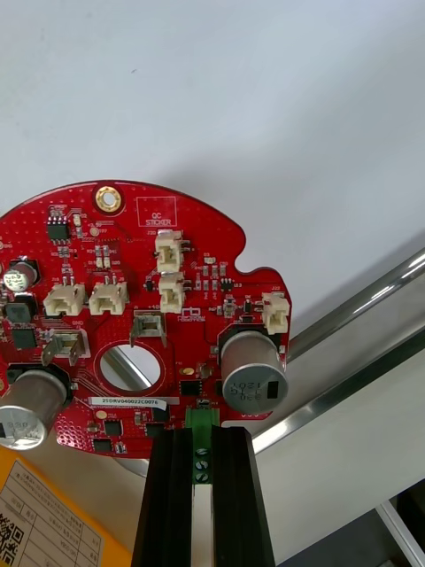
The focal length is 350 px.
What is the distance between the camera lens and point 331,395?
0.158 metres

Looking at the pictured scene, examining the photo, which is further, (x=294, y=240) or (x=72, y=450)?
(x=72, y=450)

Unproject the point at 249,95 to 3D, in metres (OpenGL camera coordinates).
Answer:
(0.019, 0.074, -0.142)

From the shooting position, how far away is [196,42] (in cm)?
13.4

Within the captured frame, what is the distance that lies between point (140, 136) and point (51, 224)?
71mm

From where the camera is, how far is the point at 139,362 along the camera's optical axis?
173mm

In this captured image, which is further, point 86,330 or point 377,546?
point 377,546

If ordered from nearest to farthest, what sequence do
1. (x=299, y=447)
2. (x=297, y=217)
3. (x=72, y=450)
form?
(x=297, y=217) → (x=72, y=450) → (x=299, y=447)

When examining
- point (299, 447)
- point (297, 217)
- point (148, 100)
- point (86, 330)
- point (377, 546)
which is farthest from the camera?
point (377, 546)

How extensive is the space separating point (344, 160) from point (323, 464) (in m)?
0.180

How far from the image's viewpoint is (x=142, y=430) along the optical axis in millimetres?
116

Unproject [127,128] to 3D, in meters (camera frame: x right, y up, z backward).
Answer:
(-0.031, 0.060, -0.140)

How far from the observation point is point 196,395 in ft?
0.364

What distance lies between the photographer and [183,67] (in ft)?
0.447

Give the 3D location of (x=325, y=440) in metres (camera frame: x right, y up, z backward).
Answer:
(0.073, -0.100, -0.208)

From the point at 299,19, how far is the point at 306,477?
0.797 feet

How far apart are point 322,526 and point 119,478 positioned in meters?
0.144

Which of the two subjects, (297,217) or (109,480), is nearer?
(297,217)

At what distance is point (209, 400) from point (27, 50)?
0.142m

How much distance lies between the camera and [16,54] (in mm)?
128

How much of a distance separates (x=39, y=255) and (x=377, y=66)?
0.152 m

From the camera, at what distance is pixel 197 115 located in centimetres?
14.2

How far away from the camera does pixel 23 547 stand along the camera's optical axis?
157 millimetres
